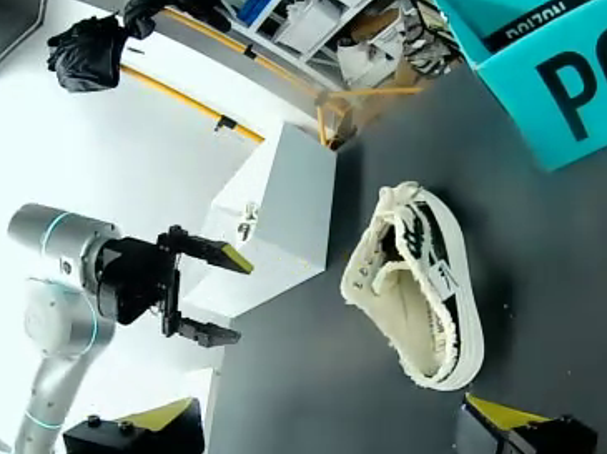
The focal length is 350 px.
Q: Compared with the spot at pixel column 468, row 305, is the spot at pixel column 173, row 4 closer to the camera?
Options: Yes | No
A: No
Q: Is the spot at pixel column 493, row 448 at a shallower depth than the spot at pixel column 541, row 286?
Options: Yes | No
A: Yes
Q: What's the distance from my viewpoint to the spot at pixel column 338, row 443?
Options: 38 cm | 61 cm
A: 38 cm
